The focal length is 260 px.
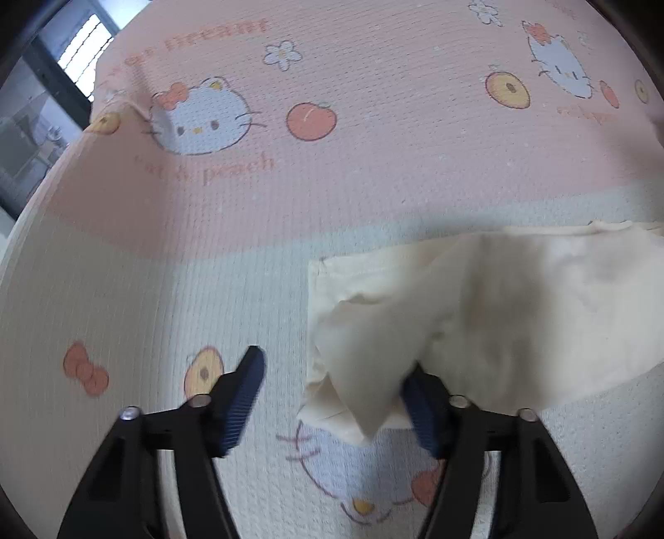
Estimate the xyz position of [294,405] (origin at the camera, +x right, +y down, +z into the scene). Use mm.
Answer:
(-27, 96, 173)

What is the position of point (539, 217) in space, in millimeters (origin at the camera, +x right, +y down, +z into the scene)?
(183, -52, 163)

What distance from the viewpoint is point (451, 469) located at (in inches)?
1.89

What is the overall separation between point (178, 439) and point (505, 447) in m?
0.108

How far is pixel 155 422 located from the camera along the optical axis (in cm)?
6.3

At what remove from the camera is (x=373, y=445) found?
143mm

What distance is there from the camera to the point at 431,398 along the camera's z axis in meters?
0.081

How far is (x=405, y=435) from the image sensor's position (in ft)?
0.456

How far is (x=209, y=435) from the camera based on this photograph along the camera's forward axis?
6.7cm

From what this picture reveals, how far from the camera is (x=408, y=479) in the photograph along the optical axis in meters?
0.123

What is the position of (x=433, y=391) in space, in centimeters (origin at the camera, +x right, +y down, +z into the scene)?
(3.9, 4.3, 8.4)

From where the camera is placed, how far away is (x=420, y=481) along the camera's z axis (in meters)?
0.119

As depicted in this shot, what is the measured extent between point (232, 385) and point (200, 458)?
39mm

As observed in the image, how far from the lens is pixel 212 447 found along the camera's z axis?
0.064 metres
